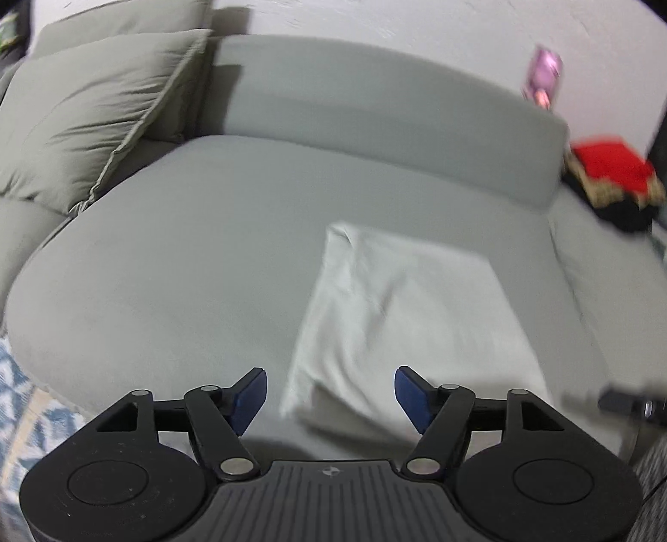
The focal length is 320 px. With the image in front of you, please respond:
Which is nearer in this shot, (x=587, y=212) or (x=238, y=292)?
(x=238, y=292)

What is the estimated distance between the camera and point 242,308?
28.5 centimetres

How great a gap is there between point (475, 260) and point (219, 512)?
416mm

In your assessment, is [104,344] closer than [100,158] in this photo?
Yes

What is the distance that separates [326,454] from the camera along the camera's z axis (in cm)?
19.5

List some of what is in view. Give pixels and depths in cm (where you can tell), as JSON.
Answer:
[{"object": "pale grey folded garment", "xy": [408, 313], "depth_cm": 29.5}, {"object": "patterned rug", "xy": [13, 406]}, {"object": "grey sofa seat", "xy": [193, 269], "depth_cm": 31.5}]

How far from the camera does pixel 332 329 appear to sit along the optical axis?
10.27 inches

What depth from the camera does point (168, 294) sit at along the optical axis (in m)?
0.28

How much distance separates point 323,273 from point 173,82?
1.679ft

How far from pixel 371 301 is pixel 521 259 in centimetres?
28.1

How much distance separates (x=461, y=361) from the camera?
25.4cm

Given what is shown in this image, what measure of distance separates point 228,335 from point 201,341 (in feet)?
0.08

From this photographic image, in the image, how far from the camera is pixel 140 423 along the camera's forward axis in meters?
0.07

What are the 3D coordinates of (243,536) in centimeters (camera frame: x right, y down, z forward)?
(-1.5, 4.2, 3.7)

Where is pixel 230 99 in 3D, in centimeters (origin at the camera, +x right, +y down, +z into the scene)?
(-23.4, -39.7, 63.0)

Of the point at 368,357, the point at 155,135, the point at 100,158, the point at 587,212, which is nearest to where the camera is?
the point at 368,357

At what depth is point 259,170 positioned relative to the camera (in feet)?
1.64

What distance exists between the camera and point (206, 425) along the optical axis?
71 millimetres
